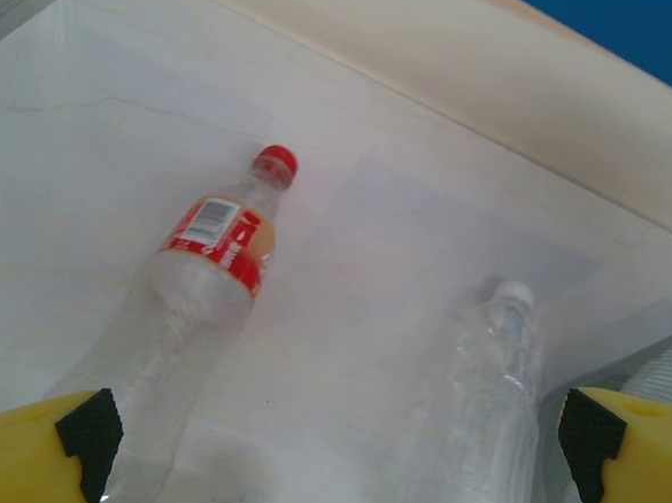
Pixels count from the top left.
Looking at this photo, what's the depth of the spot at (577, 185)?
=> 0.577 m.
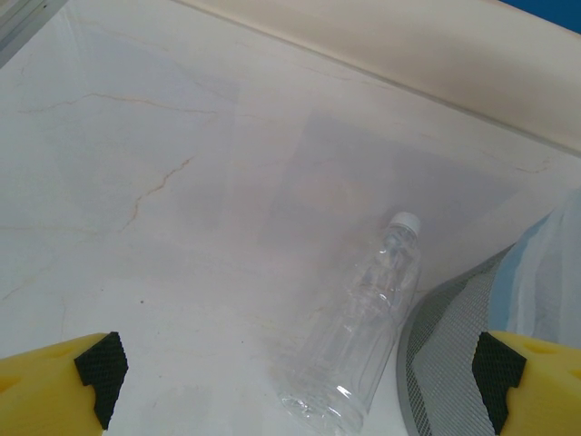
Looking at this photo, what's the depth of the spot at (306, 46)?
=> 0.487 m.
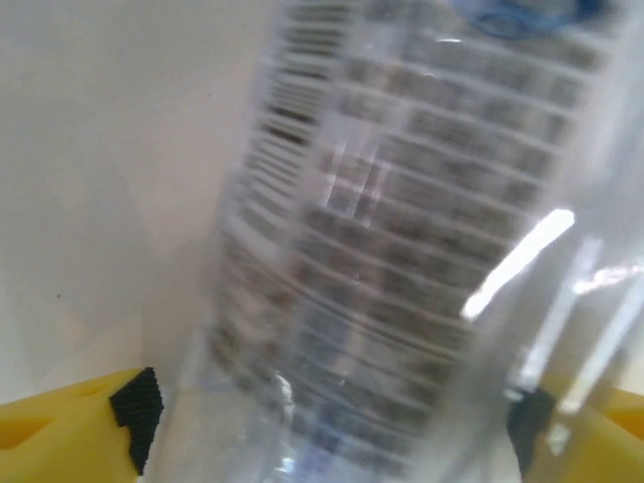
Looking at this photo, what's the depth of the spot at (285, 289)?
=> 0.091 m.
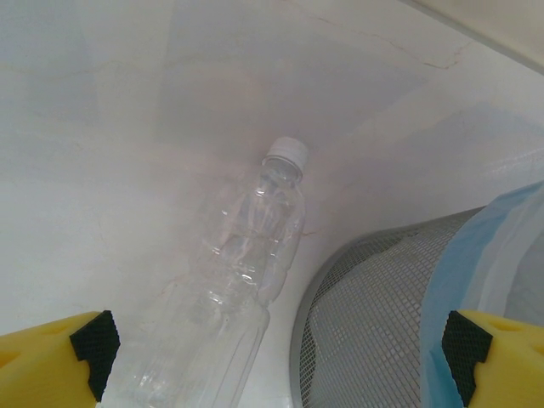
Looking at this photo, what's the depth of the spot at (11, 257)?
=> 0.193 m.
